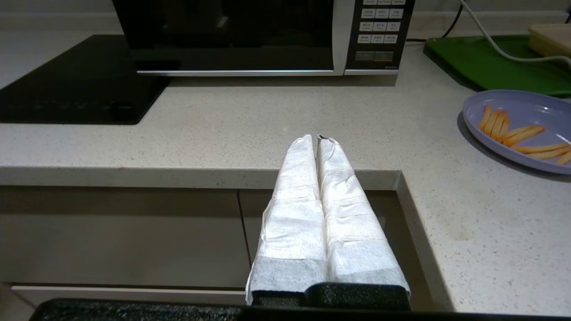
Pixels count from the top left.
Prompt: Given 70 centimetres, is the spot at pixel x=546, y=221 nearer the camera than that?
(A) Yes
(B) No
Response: (A)

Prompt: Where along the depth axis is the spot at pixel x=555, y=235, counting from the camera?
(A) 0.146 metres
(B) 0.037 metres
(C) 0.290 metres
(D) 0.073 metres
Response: (C)

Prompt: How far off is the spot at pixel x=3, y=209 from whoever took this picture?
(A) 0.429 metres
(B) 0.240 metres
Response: (A)

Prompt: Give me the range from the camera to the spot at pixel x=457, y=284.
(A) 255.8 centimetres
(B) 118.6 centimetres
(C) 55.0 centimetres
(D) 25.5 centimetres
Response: (D)

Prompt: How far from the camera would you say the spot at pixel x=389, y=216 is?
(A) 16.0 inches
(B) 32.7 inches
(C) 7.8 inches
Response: (A)

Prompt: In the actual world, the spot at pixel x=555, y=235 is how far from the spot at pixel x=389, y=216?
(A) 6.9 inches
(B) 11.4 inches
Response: (A)

